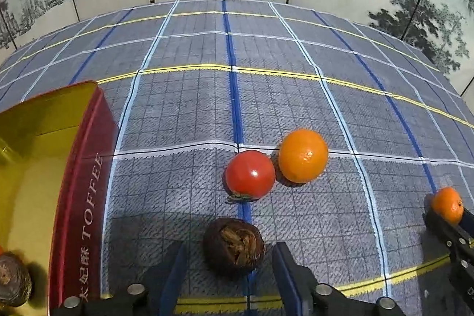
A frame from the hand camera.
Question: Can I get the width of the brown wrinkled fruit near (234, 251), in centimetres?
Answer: 3.5

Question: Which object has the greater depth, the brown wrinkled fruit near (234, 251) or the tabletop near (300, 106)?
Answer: tabletop

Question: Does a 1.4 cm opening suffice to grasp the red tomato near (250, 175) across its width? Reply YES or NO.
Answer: NO

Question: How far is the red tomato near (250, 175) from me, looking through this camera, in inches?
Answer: 5.0

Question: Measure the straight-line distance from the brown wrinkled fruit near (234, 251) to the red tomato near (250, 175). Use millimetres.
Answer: 44

